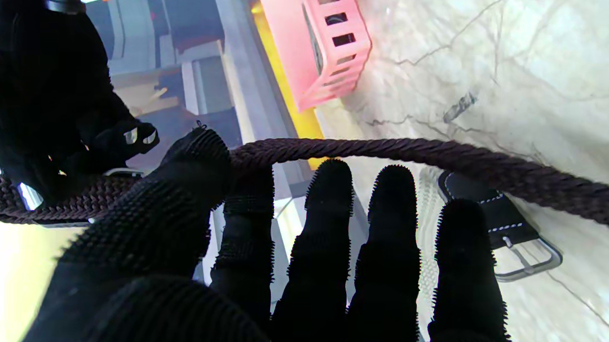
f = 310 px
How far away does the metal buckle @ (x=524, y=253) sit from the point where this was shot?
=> 17.3 centimetres
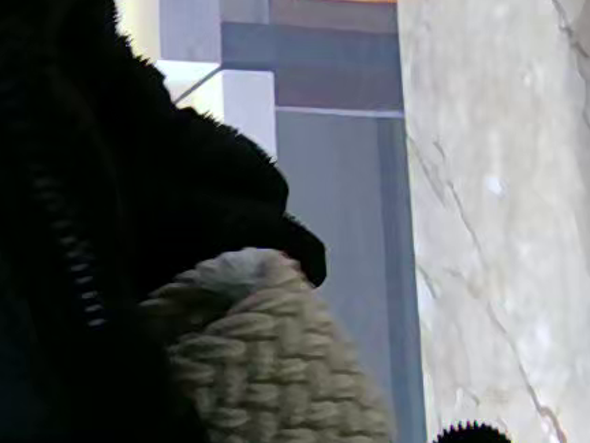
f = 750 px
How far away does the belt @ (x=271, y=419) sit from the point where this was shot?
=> 9.6 centimetres
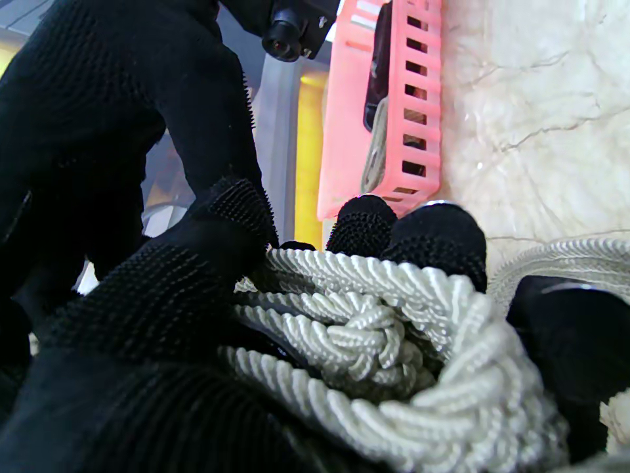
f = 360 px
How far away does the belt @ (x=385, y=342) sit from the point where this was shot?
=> 7.1 centimetres
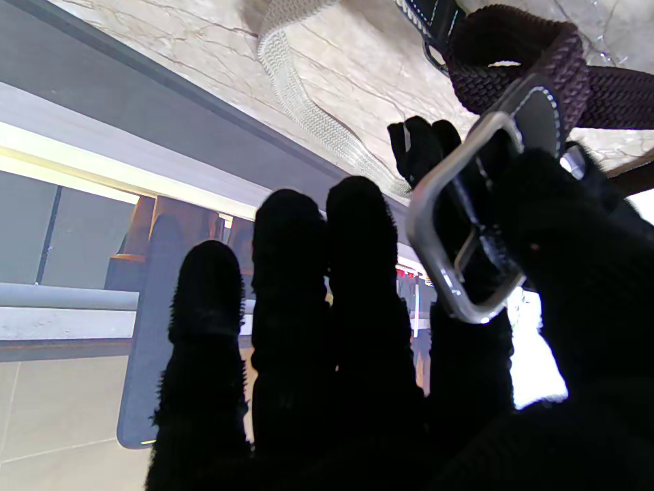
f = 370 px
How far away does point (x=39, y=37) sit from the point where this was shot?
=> 33.8 centimetres
